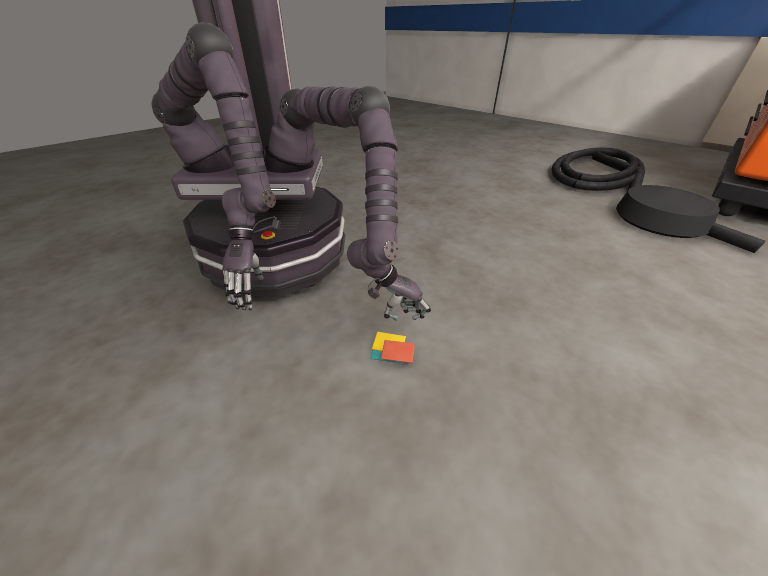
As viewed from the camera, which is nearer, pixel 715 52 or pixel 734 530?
pixel 734 530

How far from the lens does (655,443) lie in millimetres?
844

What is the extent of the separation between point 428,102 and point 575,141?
2223 millimetres

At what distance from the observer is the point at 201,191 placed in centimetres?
108.1

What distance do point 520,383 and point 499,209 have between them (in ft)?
3.993

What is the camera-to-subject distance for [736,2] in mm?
2444

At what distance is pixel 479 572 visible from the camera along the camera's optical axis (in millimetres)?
643

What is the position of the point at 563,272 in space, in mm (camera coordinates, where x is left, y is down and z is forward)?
(-774, -67, 1429)

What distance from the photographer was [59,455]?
0.812 meters

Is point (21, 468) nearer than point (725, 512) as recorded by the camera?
No

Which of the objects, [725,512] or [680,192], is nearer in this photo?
[725,512]

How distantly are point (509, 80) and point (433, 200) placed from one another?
2.734 metres

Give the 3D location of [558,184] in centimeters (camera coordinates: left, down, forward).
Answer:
(-117.1, -69.5, 222.4)

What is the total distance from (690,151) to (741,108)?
40.2cm

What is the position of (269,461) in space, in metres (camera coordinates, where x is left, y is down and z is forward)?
(0.278, 0.421, 0.804)

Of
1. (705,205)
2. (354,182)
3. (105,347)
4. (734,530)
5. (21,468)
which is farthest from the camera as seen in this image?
(354,182)

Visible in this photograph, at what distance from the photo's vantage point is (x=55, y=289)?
1.317 m

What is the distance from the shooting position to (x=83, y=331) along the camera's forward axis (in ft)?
3.736

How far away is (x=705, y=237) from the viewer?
167.4cm

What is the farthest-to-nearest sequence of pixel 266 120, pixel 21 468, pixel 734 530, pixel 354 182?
pixel 354 182 → pixel 266 120 → pixel 21 468 → pixel 734 530

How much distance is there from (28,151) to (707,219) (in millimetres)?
4695

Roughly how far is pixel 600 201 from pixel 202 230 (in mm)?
2154

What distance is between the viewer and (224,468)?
0.790m
